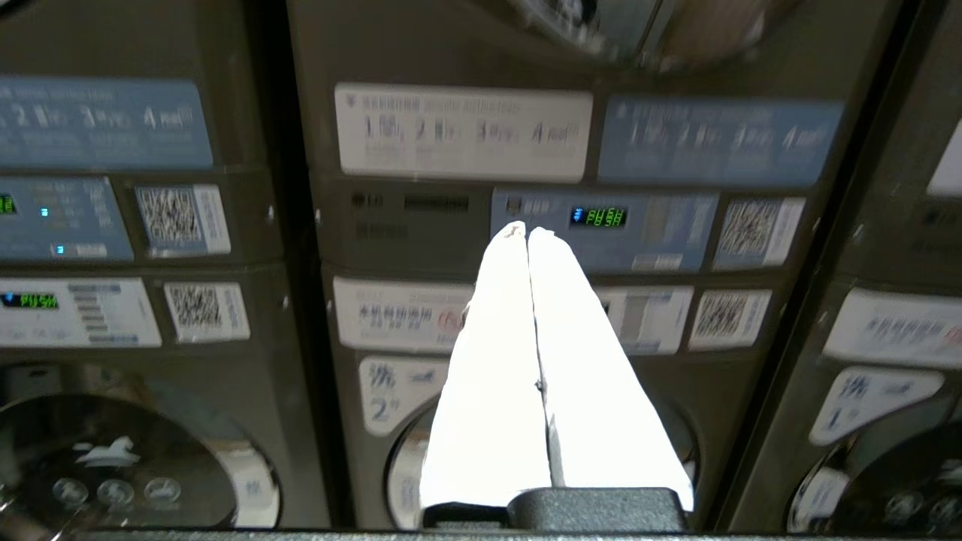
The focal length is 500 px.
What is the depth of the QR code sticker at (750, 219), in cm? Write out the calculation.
Actual span ≈ 7.3 cm
Edge pixels: (742, 254), (755, 200)
Span in the image = √((755 − 742)² + (254 − 200)²) = 56 px
Depth = focal length × actual span / span in the image = 500 × 7.3 / 56 = 65.2 cm
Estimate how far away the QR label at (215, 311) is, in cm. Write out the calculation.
Actual span ≈ 9.7 cm
Edge pixels: (171, 313), (245, 310)
Span in the image = √((245 − 171)² + (313 − 310)²) = 74 px
Depth = focal length × actual span / span in the image = 500 × 9.7 / 74 = 65.5 cm
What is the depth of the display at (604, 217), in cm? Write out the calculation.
Actual span ≈ 7.0 cm
Edge pixels: (570, 217), (627, 217)
Span in the image = 627 − 570 = 57 px
Depth = focal length × actual span / span in the image = 500 × 7.0 / 57 = 61.4 cm
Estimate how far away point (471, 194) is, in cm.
59.8
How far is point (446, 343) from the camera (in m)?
0.702
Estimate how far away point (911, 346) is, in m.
0.709
